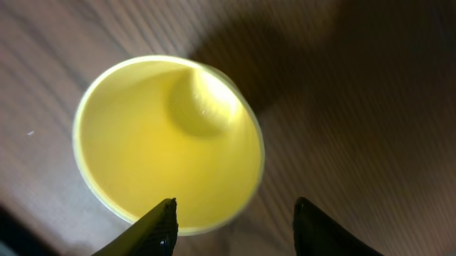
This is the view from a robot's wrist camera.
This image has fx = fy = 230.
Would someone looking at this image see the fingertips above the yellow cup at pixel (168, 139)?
no

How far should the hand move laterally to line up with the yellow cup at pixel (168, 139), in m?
left: 0.040

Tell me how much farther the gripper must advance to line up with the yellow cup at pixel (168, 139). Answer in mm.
64

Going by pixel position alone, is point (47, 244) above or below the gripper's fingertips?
below

